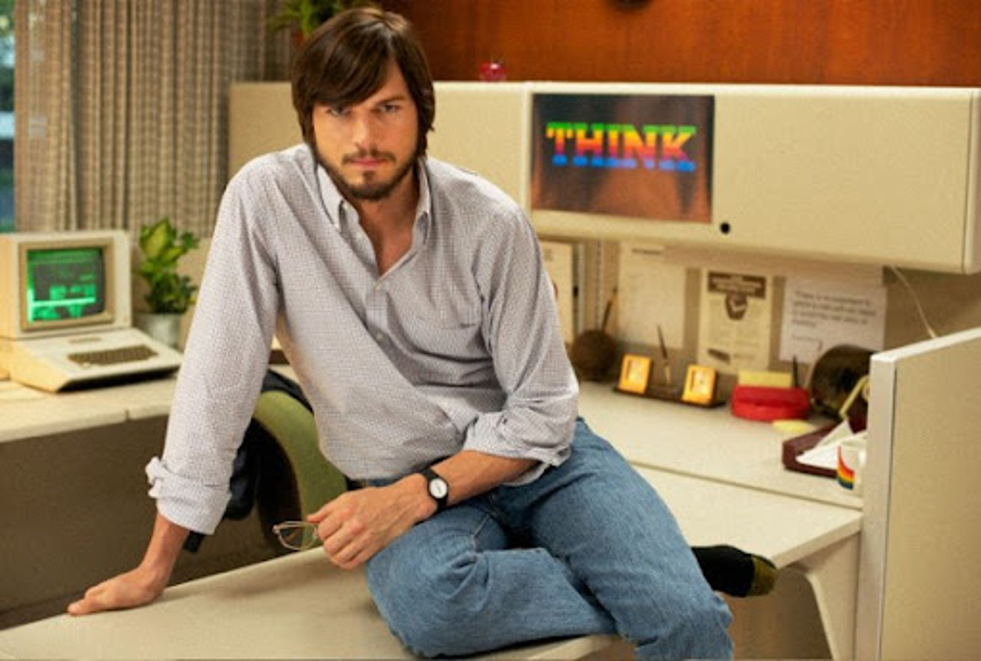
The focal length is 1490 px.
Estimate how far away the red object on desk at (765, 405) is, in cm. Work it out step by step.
Endpoints: (729, 402), (810, 405)
Physical size: about 17.8 cm
Size in pixels = sqrt((810 - 729)^2 + (405 - 402)^2) = 81 px
Distance = focal length * physical size / size in pixels = 1490 * 17.8 / 81 = 327.4 cm
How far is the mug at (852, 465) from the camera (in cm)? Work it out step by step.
Endpoints: (852, 434), (850, 490)
Physical size: about 10.2 cm
Size in pixels = sqrt((852 - 850)^2 + (490 - 434)^2) = 56 px
Distance = focal length * physical size / size in pixels = 1490 * 10.2 / 56 = 271.4 cm
